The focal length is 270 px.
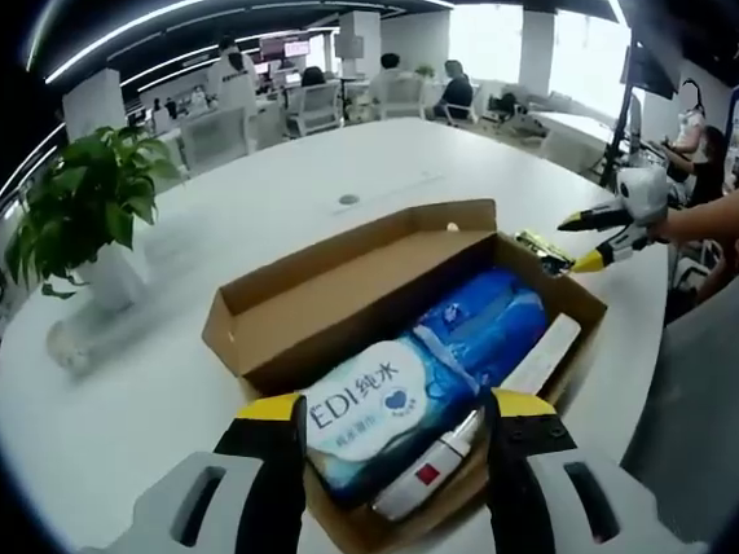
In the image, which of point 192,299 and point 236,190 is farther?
point 236,190

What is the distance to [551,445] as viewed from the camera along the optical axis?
0.05m

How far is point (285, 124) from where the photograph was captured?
256.1cm

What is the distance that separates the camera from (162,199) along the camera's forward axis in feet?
2.22

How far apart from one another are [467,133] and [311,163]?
615 millimetres

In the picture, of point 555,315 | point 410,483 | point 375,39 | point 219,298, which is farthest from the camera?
point 375,39

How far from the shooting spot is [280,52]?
226.0 cm

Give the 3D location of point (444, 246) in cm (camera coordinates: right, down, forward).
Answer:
(8.2, -3.3, 29.1)

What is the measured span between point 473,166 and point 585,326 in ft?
1.82

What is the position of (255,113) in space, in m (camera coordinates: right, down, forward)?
(-1.146, -1.591, 2.184)

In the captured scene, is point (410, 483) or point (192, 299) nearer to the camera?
point (410, 483)

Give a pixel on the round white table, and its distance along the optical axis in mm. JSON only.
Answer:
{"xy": [350, 168], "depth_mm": 650}

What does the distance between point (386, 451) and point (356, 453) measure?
0.02 m

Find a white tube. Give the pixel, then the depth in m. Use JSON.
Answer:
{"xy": [435, 460], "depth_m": 0.174}

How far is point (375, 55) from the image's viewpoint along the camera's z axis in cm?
464.3

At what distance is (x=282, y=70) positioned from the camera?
251.3 centimetres

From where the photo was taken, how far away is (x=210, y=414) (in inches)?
9.17

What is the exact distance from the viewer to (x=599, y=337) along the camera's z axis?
0.26 metres

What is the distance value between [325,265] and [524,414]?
0.31 meters

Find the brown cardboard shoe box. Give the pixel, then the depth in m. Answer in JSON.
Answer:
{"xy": [300, 319], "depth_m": 0.234}

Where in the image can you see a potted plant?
(84, 201)
